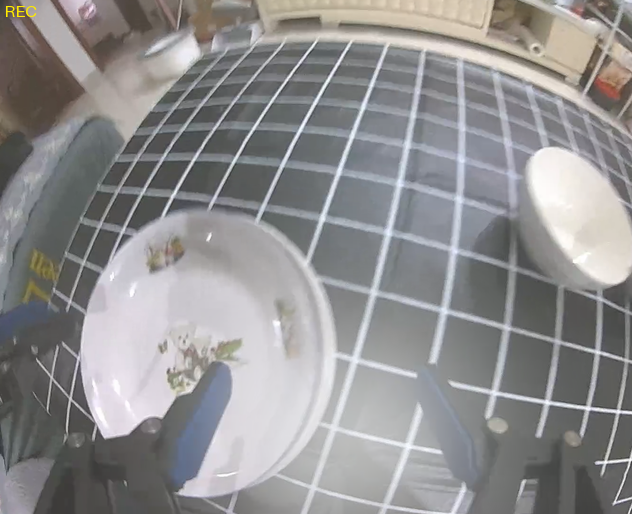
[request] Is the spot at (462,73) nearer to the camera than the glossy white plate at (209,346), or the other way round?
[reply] The glossy white plate at (209,346)
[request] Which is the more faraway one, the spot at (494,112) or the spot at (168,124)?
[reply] The spot at (168,124)
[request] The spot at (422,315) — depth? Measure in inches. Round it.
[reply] Approximately 7 inches
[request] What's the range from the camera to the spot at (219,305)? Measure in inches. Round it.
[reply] Approximately 7 inches
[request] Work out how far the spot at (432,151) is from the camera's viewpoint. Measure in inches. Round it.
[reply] Approximately 9 inches
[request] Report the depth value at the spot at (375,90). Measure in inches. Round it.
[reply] Approximately 11 inches
